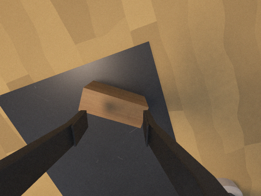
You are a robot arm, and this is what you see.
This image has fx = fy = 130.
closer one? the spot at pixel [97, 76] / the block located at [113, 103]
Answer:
The block located at [113, 103], it seems.
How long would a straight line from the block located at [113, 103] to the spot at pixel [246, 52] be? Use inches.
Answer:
About 9.3in, straight-line.
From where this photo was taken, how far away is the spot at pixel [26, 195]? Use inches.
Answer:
Its depth is about 12.3in.
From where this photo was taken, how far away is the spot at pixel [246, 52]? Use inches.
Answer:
Depth: 8.6in.
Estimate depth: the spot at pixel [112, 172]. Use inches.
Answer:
Close to 11.5in.
